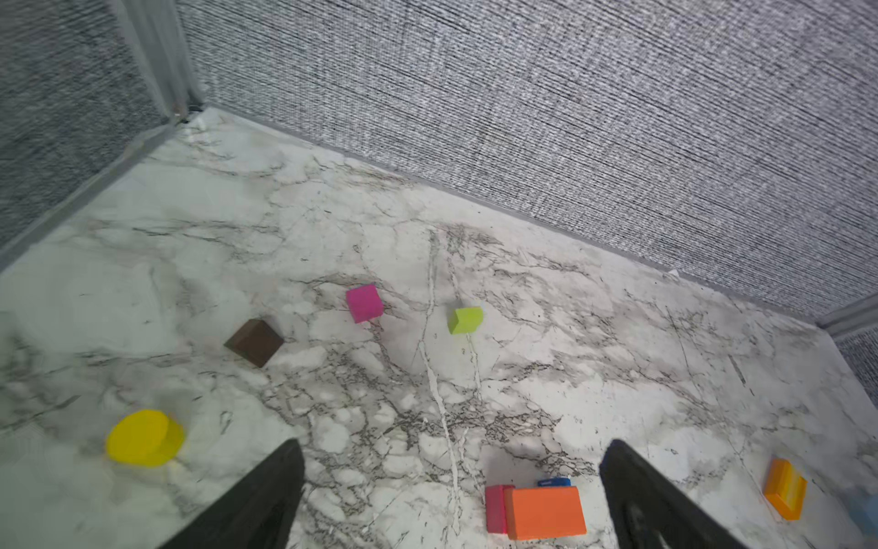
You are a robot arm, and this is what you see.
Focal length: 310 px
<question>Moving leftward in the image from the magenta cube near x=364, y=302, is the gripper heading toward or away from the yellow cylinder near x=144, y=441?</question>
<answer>toward</answer>
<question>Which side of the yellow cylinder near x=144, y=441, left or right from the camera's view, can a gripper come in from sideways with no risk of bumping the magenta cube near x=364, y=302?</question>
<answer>left</answer>
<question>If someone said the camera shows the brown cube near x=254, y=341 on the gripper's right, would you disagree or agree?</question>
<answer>disagree</answer>
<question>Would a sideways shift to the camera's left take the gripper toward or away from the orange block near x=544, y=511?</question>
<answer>away from</answer>
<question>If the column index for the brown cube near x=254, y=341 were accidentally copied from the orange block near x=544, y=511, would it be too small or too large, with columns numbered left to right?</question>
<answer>too large</answer>
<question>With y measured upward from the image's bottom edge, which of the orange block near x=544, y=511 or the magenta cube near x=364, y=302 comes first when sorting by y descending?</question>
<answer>the magenta cube</answer>
